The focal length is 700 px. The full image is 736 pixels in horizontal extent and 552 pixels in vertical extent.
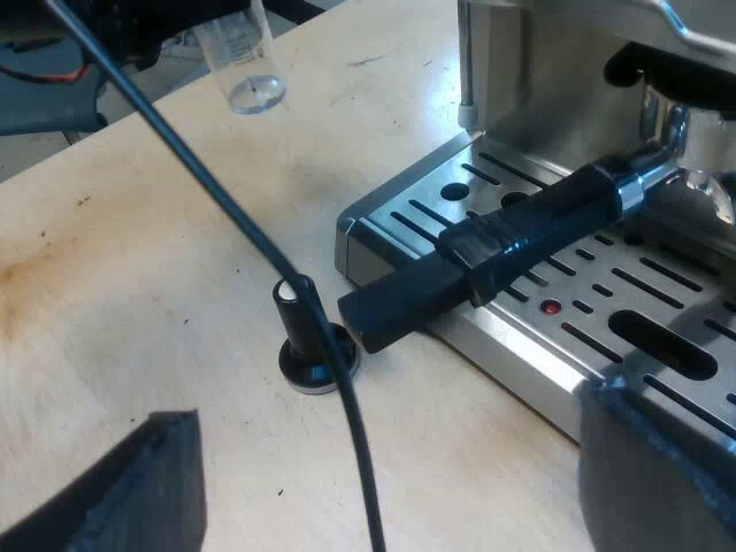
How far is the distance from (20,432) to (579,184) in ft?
1.223

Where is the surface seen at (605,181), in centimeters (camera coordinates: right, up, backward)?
(8.9, 4.2, -27.6)

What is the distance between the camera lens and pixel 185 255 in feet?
1.781

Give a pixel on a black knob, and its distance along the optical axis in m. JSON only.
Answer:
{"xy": [312, 344], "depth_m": 0.418}

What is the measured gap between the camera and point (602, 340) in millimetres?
356

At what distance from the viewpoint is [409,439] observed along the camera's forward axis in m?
0.398

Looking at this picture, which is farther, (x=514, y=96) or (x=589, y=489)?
(x=514, y=96)

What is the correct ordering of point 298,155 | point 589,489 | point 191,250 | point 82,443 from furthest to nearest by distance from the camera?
point 298,155, point 191,250, point 82,443, point 589,489

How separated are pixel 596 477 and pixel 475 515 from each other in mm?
271

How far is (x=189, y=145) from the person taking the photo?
0.652m

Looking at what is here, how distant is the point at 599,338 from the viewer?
1.170 feet

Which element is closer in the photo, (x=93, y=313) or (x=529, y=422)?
(x=529, y=422)

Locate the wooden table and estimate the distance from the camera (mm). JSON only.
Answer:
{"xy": [139, 265], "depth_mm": 544}

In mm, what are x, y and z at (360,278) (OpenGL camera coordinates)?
(-12, 7, -464)

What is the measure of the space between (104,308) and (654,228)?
0.378 metres

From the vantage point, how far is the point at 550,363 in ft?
1.162

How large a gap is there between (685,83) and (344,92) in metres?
0.445

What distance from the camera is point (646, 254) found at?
0.390 metres

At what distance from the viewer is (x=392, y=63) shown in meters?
0.695
